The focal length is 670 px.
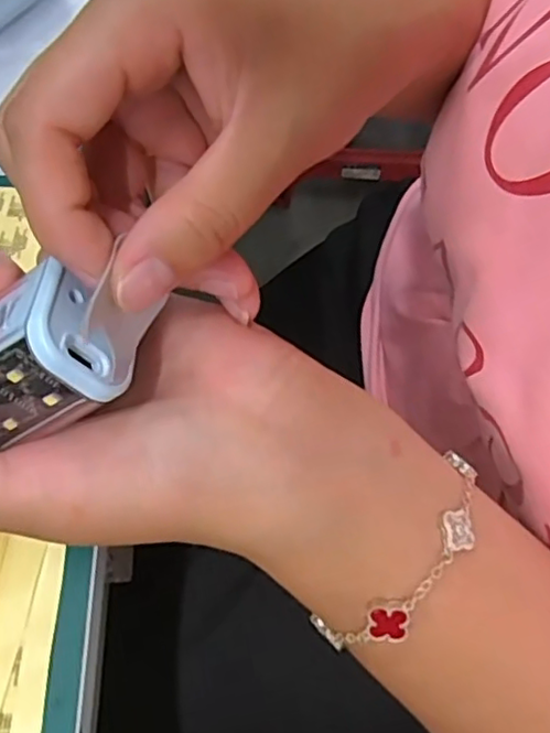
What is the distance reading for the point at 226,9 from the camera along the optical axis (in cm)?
14.2

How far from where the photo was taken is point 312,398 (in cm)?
17.4

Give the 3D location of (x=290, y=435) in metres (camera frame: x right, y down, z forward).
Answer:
(0.003, 0.015, 0.167)

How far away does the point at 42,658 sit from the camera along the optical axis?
0.879 ft

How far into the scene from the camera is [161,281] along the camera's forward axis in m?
0.154

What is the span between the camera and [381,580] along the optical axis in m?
0.173

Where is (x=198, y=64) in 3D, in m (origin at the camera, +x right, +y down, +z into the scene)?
(-0.018, -0.071, 0.145)

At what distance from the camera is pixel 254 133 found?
0.154m

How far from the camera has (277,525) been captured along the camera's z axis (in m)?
0.163

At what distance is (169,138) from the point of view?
7.05 inches

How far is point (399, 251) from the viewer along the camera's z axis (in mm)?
385

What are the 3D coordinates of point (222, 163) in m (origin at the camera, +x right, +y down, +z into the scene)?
(-0.013, -0.050, 0.153)
